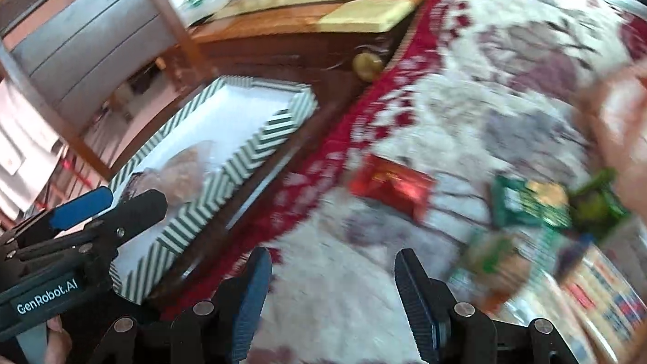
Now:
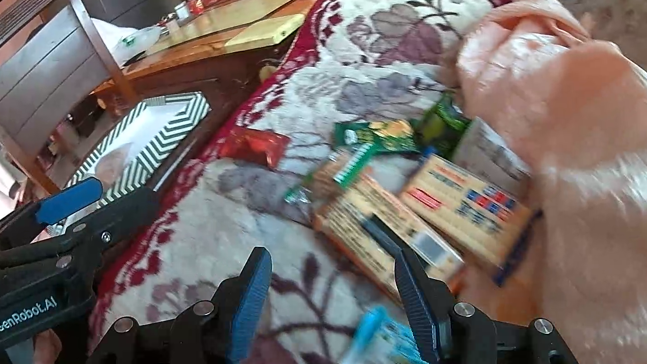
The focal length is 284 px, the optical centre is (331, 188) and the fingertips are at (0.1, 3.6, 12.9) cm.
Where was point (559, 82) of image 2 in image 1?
out of view
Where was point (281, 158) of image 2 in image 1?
[428, 208]
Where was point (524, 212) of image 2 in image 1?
out of view
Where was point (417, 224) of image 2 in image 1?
[574, 328]
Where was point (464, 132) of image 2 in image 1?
[619, 222]
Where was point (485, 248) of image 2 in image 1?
[615, 356]
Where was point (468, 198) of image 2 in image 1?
[615, 303]
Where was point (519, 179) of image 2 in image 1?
out of view
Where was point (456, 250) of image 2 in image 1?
[595, 357]
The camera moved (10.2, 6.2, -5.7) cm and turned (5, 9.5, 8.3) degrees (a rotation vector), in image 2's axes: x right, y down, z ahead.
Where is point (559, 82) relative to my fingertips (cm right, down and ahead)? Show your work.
In image 1: out of view, so can't triangulate
Depth ≈ 15.9 cm
Right of the camera ≈ 18.1 cm
Down from the camera ≈ -8.4 cm
From the fingertips = (right, down, depth) − fingertips = (18.1, -8.4, 15.9) − (0.1, 3.6, 12.9) = (18.0, -12.0, 3.0) cm
If I closed now, would that point be between the fingertips? no
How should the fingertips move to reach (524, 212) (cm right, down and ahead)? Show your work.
In image 1: out of view, so can't triangulate
Depth ≈ 17.8 cm
Right of the camera ≈ 14.6 cm
Down from the camera ≈ 1.8 cm
From the fingertips = (right, down, depth) − fingertips = (14.6, 1.8, 17.8) − (0.1, 3.6, 12.9) = (14.5, -1.8, 4.9) cm
If I closed now, would that point be between the fingertips? no
